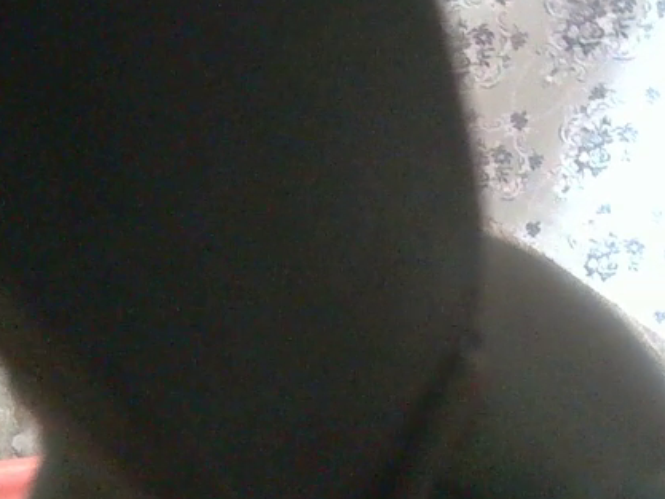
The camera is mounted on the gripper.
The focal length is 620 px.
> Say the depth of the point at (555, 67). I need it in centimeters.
39.6 cm
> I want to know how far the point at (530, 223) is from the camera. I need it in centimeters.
46.2 cm
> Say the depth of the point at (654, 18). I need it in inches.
14.1 in
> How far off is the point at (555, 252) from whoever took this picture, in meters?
0.466 m
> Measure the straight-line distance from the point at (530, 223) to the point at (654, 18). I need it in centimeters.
16.7 cm
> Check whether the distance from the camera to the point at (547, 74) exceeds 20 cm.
Yes
